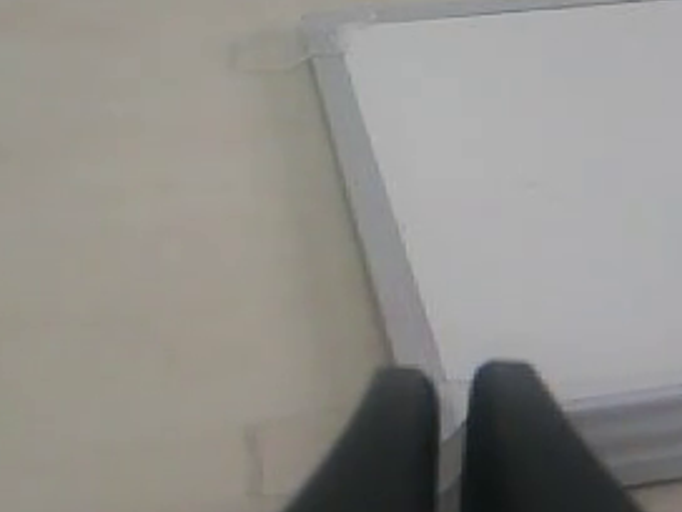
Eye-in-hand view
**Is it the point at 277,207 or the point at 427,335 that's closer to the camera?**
point at 427,335

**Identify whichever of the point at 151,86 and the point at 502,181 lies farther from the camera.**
point at 151,86

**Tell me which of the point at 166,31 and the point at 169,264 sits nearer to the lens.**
point at 169,264

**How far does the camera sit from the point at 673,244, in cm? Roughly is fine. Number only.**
43

